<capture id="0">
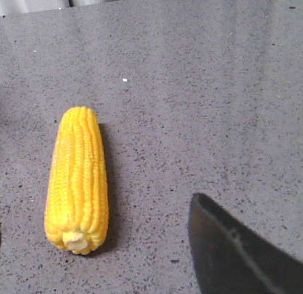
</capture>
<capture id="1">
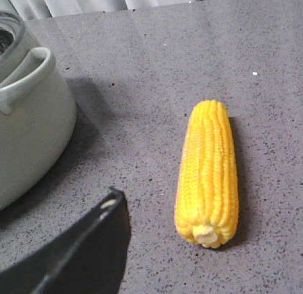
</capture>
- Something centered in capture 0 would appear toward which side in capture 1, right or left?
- Right
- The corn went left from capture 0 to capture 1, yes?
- No
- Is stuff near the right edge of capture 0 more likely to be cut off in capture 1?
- Yes
